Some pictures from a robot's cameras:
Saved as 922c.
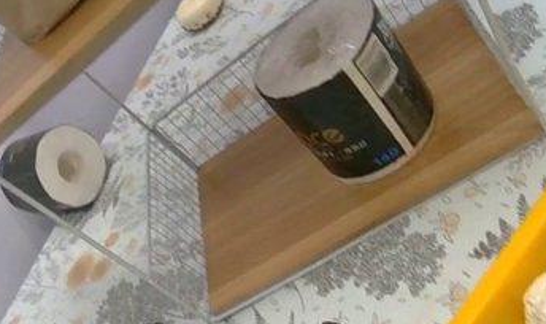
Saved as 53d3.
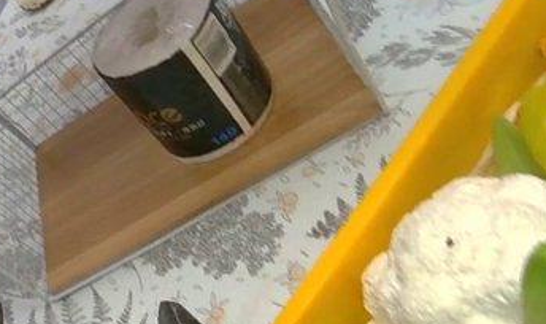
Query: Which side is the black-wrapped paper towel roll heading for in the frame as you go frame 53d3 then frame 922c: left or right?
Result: Right.
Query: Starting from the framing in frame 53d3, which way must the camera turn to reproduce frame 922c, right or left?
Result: Left.
